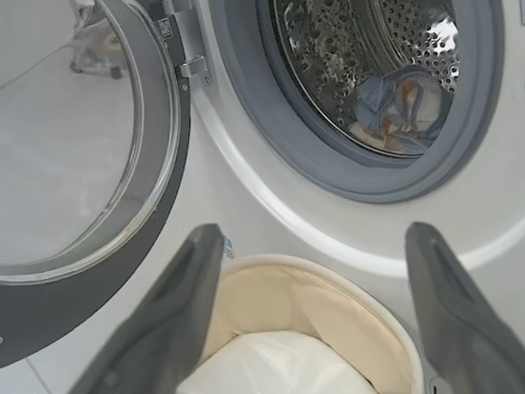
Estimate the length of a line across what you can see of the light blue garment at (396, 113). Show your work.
Actual size: about 10.5 cm
Endpoints: (383, 139), (419, 68)
Size in the image = sqrt((419 - 383)^2 + (139 - 68)^2) = 80 px
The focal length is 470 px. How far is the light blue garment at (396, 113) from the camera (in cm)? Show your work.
Depth = focal length * actual size / size in the image = 470 * 10.5 / 80 = 61.7 cm
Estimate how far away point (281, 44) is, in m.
0.567
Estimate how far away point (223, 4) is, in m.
0.501
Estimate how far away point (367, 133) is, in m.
0.599
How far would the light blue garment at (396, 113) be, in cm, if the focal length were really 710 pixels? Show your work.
Depth = focal length * actual size / size in the image = 710 * 10.5 / 80 = 93.2 cm
